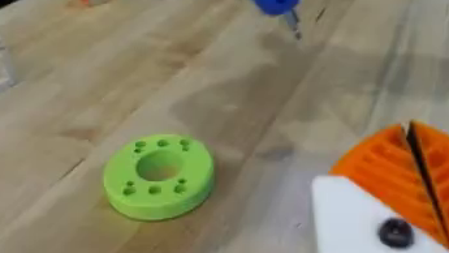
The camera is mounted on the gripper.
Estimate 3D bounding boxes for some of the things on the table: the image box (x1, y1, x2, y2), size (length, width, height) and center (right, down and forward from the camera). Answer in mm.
1. green round disc: [103, 134, 215, 220], [84, 82, 20], [-50, 43, 402] mm

